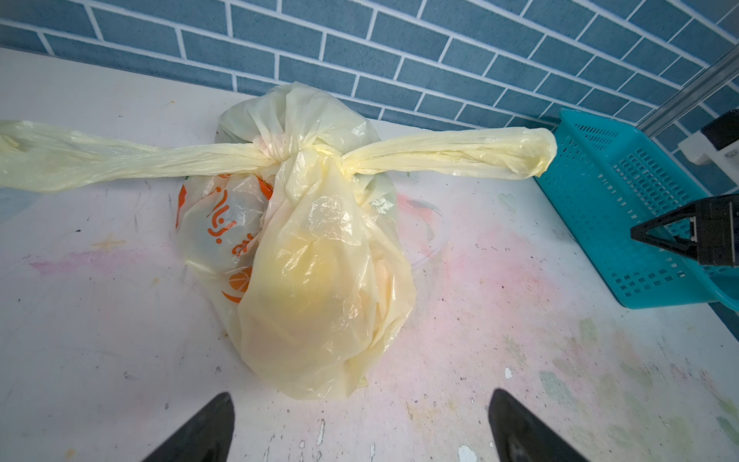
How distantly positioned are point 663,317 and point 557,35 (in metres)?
0.496

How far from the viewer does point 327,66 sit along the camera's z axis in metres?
0.395

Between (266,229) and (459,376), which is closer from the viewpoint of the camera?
(266,229)

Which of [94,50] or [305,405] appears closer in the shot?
[305,405]

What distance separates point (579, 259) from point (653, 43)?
0.394 metres

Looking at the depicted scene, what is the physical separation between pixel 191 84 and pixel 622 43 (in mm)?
724

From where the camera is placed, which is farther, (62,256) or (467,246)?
(467,246)

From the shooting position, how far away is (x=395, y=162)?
0.209 m

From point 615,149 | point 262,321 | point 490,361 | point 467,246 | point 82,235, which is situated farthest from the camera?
point 615,149

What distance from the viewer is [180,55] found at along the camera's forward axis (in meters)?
0.351

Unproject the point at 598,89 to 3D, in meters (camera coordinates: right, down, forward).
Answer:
(0.493, -0.312, 0.537)

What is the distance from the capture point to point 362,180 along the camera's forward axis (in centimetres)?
22.9

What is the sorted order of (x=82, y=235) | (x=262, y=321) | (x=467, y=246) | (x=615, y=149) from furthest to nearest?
1. (x=615, y=149)
2. (x=467, y=246)
3. (x=82, y=235)
4. (x=262, y=321)

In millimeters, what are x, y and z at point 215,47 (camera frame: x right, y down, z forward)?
(-196, -257, 350)

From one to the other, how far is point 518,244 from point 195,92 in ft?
1.745

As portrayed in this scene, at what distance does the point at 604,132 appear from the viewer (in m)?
0.539

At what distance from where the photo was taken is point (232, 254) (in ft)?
0.713

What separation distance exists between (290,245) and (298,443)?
14.9cm

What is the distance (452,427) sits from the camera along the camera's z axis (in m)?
0.250

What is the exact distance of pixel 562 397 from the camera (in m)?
0.308

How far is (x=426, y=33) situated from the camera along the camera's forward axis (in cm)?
38.5

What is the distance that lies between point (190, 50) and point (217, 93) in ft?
0.170

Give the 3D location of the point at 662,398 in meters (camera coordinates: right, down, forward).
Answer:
(0.429, 0.194, 0.365)
